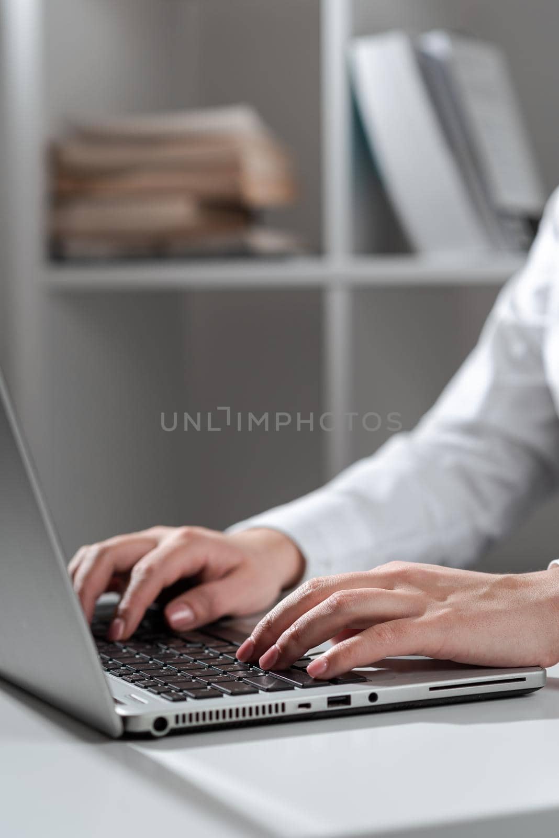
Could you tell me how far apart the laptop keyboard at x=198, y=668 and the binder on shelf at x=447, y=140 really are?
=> 0.88 metres.
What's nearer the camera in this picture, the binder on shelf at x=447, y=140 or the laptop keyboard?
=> The laptop keyboard.
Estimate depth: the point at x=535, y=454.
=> 1.52 metres.
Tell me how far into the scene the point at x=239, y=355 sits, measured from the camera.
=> 2.17 metres.
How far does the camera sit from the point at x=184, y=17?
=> 2.18 metres.
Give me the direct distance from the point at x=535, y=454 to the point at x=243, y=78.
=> 0.83 metres.
